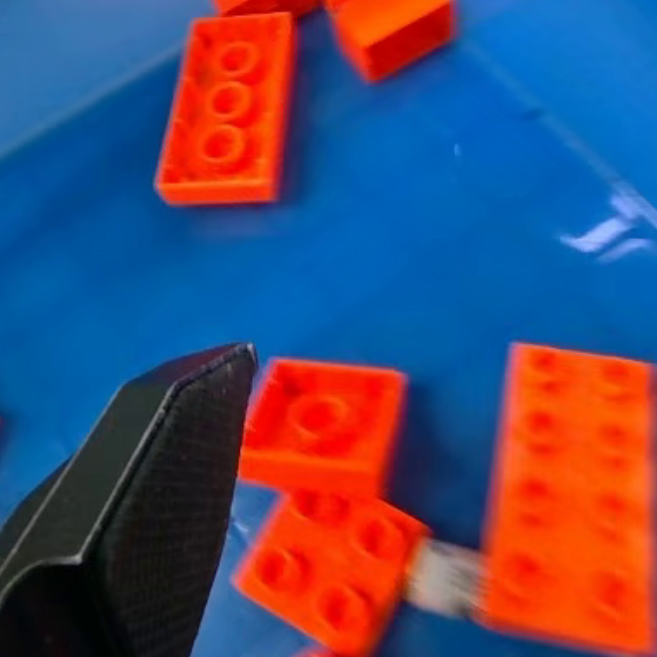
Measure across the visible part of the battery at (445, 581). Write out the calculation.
Real size ≈ 1.4 cm
Endpoints: (439, 613), (453, 546)
Size in the image = √((453 - 439)² + (613 - 546)²) = 68 px
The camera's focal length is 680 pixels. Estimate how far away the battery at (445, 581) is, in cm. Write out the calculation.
Distance from the camera = focal length · real size / size in the image = 680 · 1.4 / 68 = 14.0 cm
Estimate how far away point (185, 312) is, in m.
0.18
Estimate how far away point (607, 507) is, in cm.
13.5
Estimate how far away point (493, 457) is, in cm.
15.1
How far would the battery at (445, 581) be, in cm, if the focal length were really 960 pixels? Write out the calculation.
Distance from the camera = focal length · real size / size in the image = 960 · 1.4 / 68 = 19.8 cm
